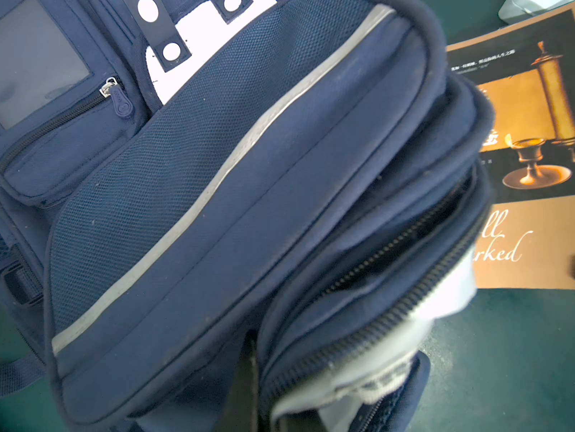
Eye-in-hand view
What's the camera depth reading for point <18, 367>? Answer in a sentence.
That's 18.7 centimeters.

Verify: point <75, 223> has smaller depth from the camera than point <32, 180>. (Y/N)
Y

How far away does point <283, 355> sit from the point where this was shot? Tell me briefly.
7.3 centimeters.

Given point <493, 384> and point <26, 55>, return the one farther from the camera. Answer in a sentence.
Point <493, 384> is further.

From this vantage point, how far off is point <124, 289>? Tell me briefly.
11.4 centimeters from the camera.

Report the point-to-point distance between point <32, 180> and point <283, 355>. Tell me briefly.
About 23.3 centimeters.

